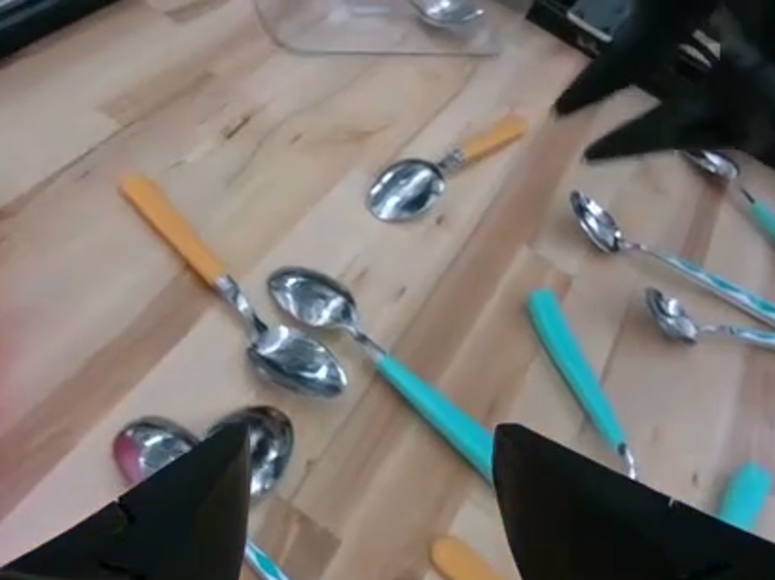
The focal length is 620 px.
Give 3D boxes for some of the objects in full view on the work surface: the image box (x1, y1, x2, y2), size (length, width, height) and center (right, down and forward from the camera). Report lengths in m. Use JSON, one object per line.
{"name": "spoon with orange handle", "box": [119, 174, 347, 398], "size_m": [0.188, 0.032, 0.018], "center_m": [-0.096, -0.005, 0.343]}

